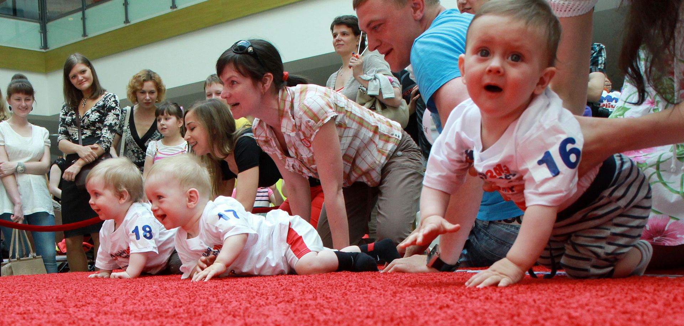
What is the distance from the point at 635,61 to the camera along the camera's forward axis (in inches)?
55.1

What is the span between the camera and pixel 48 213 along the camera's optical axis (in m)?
4.39

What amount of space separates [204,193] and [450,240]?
1117mm

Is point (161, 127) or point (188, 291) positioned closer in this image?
point (188, 291)

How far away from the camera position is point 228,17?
7441 millimetres

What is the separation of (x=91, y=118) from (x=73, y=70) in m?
0.40

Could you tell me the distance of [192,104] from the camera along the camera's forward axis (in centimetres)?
332

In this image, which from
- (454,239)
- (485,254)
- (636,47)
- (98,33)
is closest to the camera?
(636,47)

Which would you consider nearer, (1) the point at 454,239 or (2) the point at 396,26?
(1) the point at 454,239

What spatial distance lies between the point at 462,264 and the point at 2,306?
1.60 meters

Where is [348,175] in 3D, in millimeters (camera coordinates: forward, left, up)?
(2904, -34, -65)

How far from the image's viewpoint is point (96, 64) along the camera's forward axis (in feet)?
29.7

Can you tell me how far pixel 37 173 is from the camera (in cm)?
447

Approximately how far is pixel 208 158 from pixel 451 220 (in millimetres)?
2044

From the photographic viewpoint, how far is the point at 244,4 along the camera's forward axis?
7.31m

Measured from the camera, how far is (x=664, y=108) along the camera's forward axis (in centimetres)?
144

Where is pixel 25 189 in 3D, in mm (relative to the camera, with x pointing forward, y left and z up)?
(4332, 2438, -202)

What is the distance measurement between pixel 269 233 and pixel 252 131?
1.12m

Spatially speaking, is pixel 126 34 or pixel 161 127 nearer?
pixel 161 127

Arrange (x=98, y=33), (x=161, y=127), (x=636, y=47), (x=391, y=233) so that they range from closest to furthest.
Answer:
(x=636, y=47) → (x=391, y=233) → (x=161, y=127) → (x=98, y=33)

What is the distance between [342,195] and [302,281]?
3.09ft

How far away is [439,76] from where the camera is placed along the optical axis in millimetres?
1771

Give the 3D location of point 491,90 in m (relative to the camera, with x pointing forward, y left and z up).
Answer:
(1.19, -0.32, 0.15)
